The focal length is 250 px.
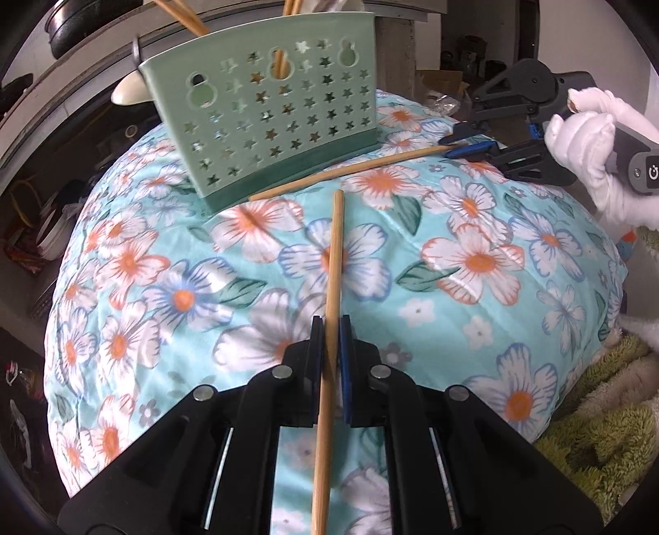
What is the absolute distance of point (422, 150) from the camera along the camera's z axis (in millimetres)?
217

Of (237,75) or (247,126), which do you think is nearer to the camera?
(237,75)

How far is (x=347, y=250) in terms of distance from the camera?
0.494ft

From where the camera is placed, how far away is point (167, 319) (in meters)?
0.125

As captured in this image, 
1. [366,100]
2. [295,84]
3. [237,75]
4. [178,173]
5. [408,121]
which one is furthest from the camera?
[408,121]

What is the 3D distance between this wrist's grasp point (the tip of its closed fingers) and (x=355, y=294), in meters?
0.022

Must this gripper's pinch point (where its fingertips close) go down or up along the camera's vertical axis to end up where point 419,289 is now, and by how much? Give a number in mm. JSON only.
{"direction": "up", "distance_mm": 20}

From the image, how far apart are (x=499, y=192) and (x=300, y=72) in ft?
0.619

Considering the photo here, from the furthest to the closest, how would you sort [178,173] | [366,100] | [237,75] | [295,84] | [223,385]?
[178,173]
[366,100]
[295,84]
[237,75]
[223,385]

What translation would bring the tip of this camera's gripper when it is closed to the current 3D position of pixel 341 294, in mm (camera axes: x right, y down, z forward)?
(6, -17, 2)

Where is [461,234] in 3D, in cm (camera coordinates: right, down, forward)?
(8.7, -1.8, 15.2)

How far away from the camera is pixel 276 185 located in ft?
0.675

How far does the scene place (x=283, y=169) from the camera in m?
0.202

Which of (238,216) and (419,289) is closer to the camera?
(419,289)

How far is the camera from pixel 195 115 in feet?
0.431

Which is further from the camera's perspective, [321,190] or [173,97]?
[321,190]

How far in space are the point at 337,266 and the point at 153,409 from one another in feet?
0.430

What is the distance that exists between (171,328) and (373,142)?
0.237 metres

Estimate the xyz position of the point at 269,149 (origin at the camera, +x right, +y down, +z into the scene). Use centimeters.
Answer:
(-4.9, -8.9, 18.3)

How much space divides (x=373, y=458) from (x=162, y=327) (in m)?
0.131

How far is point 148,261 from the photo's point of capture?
150 millimetres

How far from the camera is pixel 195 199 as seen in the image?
0.211 m

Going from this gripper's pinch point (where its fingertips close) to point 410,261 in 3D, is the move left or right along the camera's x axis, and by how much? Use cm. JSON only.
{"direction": "right", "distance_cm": 4.6}

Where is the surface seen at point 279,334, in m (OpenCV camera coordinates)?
(-0.025, 0.036, 0.119)

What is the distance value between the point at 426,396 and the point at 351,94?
0.223m

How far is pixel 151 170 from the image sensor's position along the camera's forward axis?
23.4 centimetres

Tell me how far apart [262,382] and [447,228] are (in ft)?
0.475
